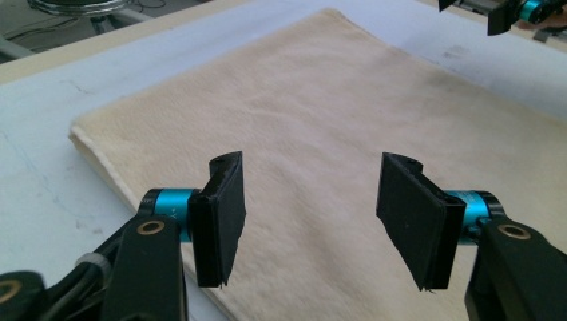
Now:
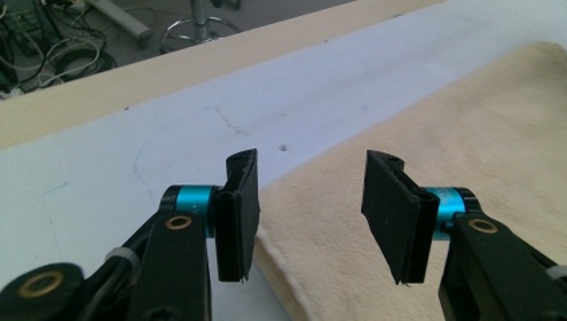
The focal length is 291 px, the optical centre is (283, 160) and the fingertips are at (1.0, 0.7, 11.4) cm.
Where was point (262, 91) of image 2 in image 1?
[111, 65]
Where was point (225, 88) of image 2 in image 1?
[79, 67]
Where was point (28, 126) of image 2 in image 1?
out of view
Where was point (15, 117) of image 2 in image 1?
out of view
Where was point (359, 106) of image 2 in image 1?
[187, 65]
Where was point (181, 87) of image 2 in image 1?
[41, 71]
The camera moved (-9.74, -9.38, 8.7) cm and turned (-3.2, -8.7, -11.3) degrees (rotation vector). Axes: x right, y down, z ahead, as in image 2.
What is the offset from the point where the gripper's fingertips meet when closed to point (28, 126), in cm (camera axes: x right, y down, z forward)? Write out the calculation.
Match in image 1: out of view, so can't triangulate
Depth by eye ≈ 21.3 cm
Right of the camera ≈ -18.9 cm
Down from the camera ≈ -2.5 cm
Offset = (right, down, depth) − fingertips = (-18.9, -2.5, 21.3) − (1.0, 0.7, 11.4) = (-19.9, -3.2, 9.9) cm
If I closed now, would that point be between the fingertips? no
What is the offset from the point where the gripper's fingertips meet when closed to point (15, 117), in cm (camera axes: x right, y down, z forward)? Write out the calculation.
Match in image 1: out of view, so can't triangulate
Depth by eye ≈ 22.3 cm
Right of the camera ≈ -20.8 cm
Down from the camera ≈ -3.4 cm
Offset = (right, down, depth) − fingertips = (-20.8, -3.4, 22.3) − (1.0, 0.7, 11.4) = (-21.8, -4.1, 10.9) cm
If I closed now, would that point be between the fingertips? no
